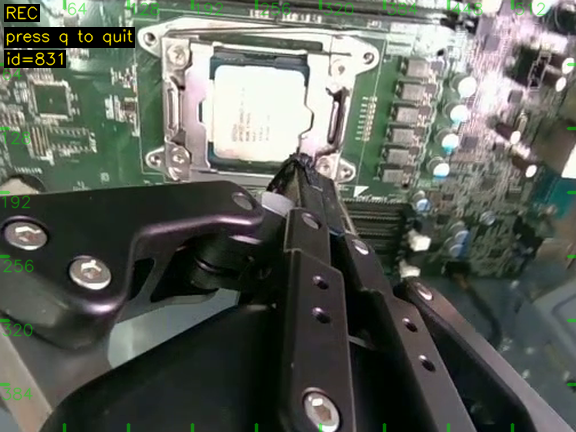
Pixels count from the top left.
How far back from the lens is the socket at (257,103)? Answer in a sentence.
From where the picture was taken, the socket at (257,103) is about 200 mm away.
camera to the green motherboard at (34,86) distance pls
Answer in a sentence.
The green motherboard at (34,86) lies at roughly 197 mm from the camera.
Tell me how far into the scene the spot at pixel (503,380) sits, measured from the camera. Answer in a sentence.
Relative to the camera, the spot at pixel (503,380) sits at a depth of 100 mm.
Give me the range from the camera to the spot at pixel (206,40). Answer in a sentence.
From the lens, the spot at pixel (206,40) is about 189 mm away.
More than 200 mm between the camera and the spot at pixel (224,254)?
No
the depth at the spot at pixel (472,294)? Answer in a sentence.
The spot at pixel (472,294) sits 247 mm from the camera.
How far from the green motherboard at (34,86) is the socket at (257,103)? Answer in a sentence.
Taking depth into account, the socket at (257,103) and the green motherboard at (34,86) are 100 mm apart.
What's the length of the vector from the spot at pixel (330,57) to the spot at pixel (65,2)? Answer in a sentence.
Taking depth into account, the spot at pixel (330,57) and the spot at pixel (65,2) are 112 mm apart.
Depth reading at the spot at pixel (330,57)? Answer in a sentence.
The estimated depth of the spot at pixel (330,57) from the camera is 195 mm.
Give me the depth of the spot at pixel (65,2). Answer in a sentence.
The spot at pixel (65,2) appears at a camera distance of 181 mm.
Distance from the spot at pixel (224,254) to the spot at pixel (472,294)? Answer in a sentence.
Measured point to point, the spot at pixel (472,294) and the spot at pixel (224,254) are 181 mm apart.
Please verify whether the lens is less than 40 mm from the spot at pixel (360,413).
No
